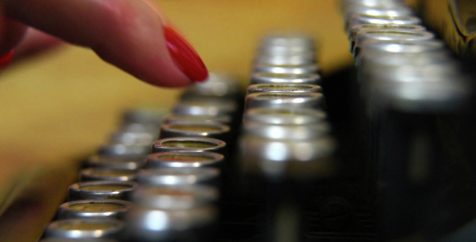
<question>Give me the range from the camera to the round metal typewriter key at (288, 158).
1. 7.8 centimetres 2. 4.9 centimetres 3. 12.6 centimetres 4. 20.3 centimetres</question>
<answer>3</answer>
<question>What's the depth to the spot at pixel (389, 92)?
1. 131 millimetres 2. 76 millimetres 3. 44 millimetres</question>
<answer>1</answer>
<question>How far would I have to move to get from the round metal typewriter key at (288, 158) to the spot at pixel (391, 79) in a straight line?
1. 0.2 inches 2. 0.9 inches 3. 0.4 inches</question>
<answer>2</answer>
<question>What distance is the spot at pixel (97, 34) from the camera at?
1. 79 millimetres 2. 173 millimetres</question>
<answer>2</answer>
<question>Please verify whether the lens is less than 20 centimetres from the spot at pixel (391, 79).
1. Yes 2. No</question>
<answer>1</answer>
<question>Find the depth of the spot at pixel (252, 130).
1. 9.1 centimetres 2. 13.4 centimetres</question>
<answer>2</answer>
